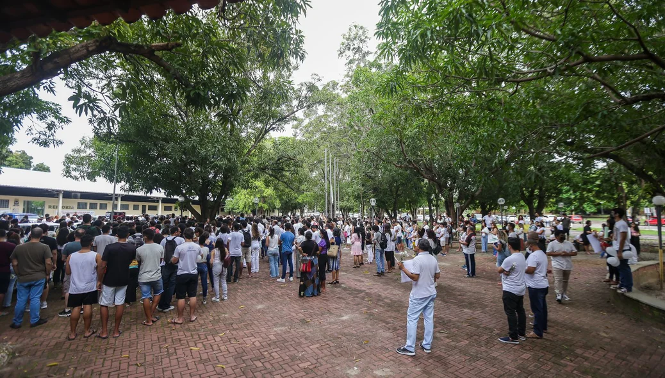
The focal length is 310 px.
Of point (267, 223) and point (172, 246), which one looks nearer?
point (172, 246)

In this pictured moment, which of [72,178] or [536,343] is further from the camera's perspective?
[72,178]

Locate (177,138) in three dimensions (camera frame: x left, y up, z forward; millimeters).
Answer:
(6889, 2268, 13758)

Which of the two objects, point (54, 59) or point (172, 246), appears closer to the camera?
point (54, 59)

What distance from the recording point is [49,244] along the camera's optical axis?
6.95 meters

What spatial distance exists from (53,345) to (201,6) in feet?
19.5

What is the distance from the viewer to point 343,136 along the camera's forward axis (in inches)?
1389

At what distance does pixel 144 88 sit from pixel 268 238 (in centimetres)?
534

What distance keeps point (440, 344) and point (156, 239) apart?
18.8 feet

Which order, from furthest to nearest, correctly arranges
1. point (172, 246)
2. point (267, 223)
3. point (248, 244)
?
point (267, 223)
point (248, 244)
point (172, 246)

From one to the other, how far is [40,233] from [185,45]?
458 cm

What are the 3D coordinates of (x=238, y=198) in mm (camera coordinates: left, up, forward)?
(12939, -1369, 42594)

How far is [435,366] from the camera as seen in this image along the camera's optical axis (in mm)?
4359

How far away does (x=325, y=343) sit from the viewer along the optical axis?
514 centimetres

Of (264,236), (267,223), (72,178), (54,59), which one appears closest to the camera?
(54,59)

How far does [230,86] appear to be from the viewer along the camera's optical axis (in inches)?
242

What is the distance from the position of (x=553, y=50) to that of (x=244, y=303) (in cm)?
837

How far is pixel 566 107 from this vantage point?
23.3ft

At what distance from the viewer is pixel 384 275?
10617mm

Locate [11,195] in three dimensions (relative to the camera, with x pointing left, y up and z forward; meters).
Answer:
(28.07, -0.59, 27.05)

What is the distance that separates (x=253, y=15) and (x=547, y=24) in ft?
21.0

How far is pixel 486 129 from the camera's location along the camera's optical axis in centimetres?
738

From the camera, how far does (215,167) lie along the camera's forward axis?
14.0m
